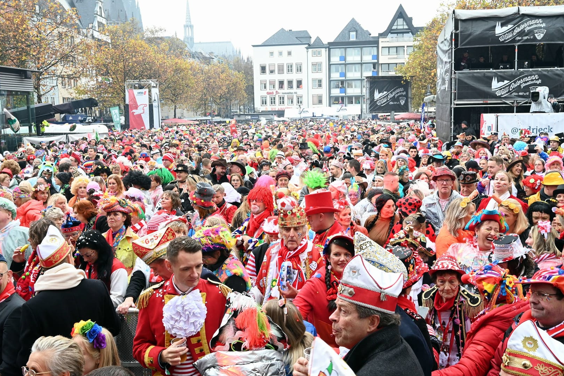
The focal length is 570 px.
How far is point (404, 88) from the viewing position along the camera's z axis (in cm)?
6456

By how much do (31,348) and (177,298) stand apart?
947 millimetres

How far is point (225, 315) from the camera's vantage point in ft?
10.4

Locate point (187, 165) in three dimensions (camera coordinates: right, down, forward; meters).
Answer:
(-2.06, -0.49, 12.58)

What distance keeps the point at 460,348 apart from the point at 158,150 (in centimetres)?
1603

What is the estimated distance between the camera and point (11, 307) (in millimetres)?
4235

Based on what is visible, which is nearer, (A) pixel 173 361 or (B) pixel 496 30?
(A) pixel 173 361

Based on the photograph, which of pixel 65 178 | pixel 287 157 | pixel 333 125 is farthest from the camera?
pixel 333 125

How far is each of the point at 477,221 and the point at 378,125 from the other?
46235 mm

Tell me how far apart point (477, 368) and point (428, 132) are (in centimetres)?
2818

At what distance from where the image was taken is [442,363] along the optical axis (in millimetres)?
3821

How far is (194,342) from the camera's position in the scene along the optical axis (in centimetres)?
348

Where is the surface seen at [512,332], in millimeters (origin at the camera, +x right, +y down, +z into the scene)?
(1132, 710, 2798)

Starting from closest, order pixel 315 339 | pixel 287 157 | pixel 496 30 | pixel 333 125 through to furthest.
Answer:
pixel 315 339 < pixel 287 157 < pixel 496 30 < pixel 333 125

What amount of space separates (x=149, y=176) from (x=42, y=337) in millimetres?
7108

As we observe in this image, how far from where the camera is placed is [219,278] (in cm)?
476

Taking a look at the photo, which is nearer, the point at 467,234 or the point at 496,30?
the point at 467,234

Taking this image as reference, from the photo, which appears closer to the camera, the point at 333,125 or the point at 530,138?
the point at 530,138

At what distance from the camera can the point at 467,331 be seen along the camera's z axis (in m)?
3.73

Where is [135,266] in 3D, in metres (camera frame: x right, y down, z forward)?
(-1.29, 0.69, 5.07)

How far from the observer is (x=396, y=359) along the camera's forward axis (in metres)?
2.31

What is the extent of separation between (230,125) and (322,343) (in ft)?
150

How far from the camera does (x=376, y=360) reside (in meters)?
2.30
